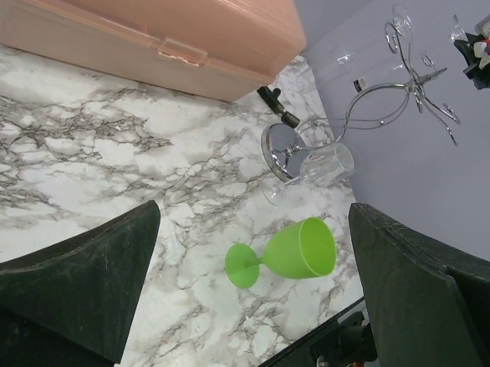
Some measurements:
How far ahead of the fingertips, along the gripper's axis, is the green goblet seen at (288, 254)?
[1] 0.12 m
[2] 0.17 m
[1] 0.12 m

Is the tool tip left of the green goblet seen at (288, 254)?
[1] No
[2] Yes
[2] Yes

